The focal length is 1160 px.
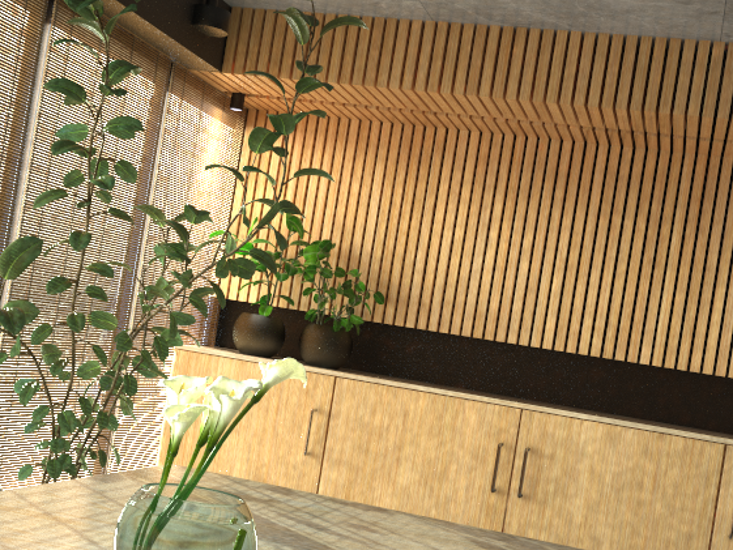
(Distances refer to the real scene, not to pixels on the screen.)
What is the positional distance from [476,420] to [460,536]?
11.7ft

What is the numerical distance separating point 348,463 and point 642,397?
2.06 metres

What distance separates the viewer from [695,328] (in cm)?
789

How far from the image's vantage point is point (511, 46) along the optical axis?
7.06 m

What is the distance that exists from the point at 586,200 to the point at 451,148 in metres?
1.00

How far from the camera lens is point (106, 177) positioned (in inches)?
216

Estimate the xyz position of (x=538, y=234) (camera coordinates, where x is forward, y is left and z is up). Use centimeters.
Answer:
(801, -117, 27)

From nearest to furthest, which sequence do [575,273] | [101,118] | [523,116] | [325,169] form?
1. [101,118]
2. [523,116]
3. [575,273]
4. [325,169]

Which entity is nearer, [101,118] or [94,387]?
[101,118]

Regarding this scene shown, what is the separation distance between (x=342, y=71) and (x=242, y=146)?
1626 mm

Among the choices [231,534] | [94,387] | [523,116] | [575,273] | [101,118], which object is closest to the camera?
[231,534]

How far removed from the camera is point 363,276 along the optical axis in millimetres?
8297

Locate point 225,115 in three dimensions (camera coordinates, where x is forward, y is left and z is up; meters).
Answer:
(8.28, 1.01, 1.14)

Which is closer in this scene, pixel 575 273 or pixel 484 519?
pixel 484 519

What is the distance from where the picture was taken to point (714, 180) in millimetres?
7760

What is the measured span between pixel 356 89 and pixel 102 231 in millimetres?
1867

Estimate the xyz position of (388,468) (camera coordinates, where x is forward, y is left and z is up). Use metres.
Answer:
(7.52, -0.14, -1.26)

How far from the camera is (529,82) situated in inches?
274

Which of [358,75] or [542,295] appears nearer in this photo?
[358,75]

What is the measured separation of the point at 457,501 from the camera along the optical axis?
24.2 ft

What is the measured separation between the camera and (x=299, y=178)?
27.8 feet

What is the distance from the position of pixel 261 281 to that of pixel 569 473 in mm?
2558

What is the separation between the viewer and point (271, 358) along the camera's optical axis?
317 inches
